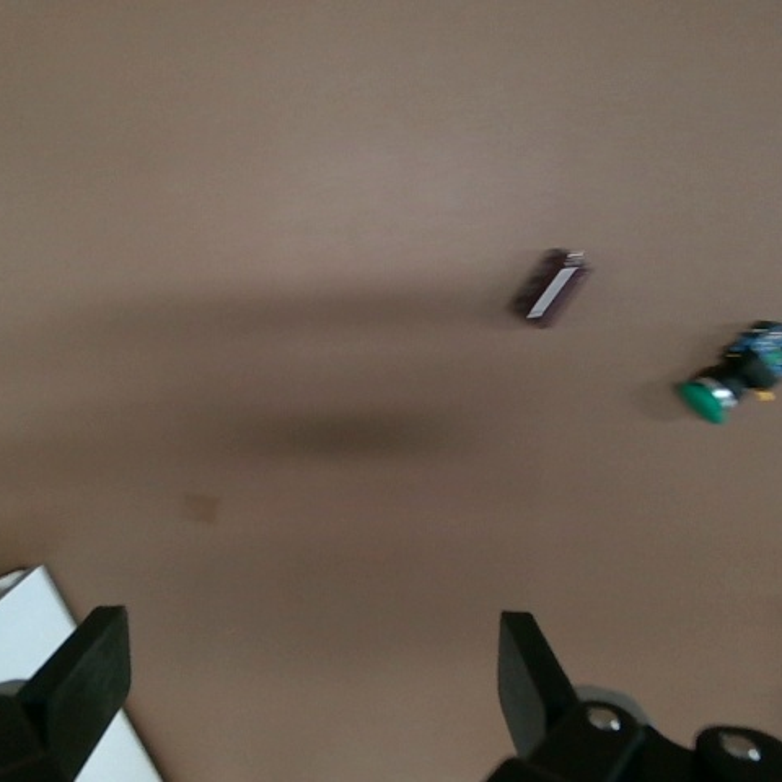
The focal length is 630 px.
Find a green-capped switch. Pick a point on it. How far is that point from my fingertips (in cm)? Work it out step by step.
Where the fingertips would meet: at (319, 623), depth ≈ 16.4 cm
Green-capped switch: at (742, 370), depth ≈ 44.4 cm
Forward = object depth - fingertip depth = 44.4 - 16.4 = 28.0 cm
Right of the fingertips ≈ 28.2 cm
Down from the fingertips ≈ -7.6 cm
Total distance = sqrt(forward^2 + right^2 + down^2) = sqrt(28.0^2 + 28.2^2 + (-7.6)^2) = 40.5 cm
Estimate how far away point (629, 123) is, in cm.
43.0
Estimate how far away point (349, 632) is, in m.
0.53
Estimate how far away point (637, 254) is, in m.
0.45
